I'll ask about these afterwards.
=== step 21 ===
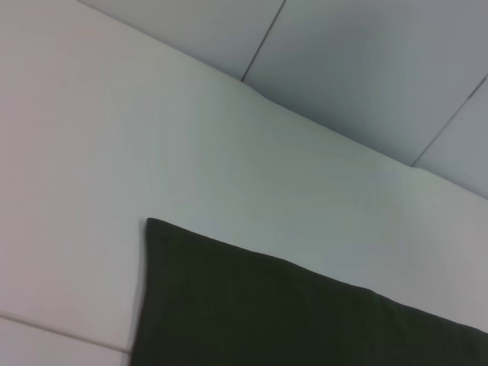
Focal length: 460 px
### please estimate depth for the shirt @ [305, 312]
40.2 cm

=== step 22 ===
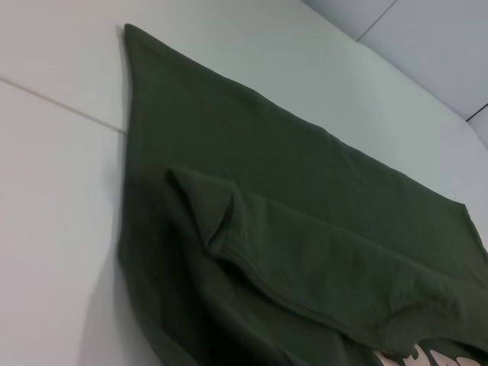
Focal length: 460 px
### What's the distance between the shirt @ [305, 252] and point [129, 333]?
17.0 cm

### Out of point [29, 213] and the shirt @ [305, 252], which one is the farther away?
the shirt @ [305, 252]

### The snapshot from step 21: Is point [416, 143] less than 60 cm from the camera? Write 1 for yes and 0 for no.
0

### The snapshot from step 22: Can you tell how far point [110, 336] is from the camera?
22.2 cm

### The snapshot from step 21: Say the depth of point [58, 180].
39.7 cm

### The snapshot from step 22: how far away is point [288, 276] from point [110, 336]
14.4 cm

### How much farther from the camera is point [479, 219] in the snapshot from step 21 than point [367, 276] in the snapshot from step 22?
43.2 cm

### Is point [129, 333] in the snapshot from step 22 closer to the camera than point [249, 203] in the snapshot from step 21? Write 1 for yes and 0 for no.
1

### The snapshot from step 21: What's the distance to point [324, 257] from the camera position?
49.5 cm

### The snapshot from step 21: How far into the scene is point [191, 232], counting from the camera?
40.6 cm

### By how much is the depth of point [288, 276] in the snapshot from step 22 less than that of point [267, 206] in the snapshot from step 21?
19.5 cm

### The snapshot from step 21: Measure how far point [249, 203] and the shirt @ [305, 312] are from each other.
14.8 cm

